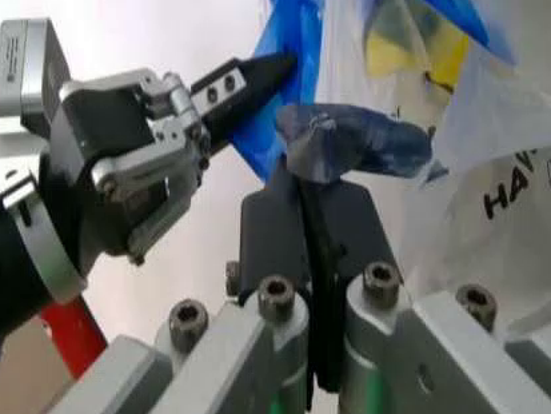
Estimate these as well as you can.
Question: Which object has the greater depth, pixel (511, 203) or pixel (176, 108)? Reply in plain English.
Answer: Pixel (511, 203) is the farther one.

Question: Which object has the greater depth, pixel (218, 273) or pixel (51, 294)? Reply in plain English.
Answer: Pixel (218, 273) is the farther one.

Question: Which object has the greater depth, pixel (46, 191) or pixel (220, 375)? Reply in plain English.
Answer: Pixel (46, 191) is the farther one.

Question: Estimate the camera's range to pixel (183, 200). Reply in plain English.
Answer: Depth: 22.6 centimetres.

